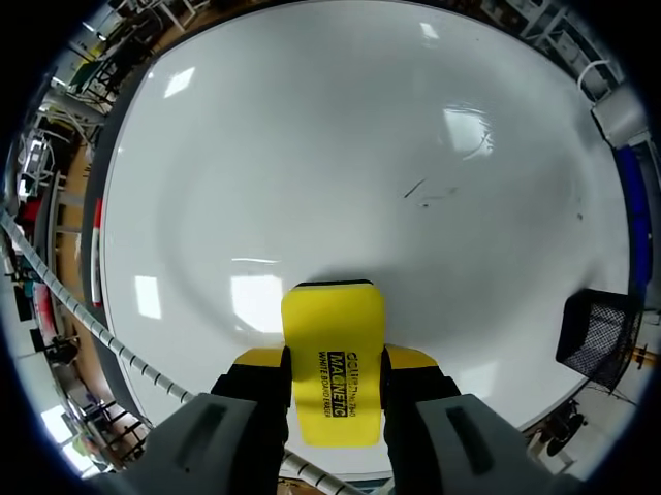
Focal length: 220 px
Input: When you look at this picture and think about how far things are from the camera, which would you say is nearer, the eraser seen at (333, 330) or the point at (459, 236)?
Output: the eraser seen at (333, 330)
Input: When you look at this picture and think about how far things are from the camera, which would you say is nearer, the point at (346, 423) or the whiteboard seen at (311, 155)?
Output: the point at (346, 423)
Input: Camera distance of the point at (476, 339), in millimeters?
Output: about 126 mm
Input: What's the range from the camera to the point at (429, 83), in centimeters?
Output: about 13.1 cm
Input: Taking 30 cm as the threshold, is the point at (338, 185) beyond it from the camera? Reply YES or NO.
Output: NO
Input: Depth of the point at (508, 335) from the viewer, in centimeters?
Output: about 12.4 cm
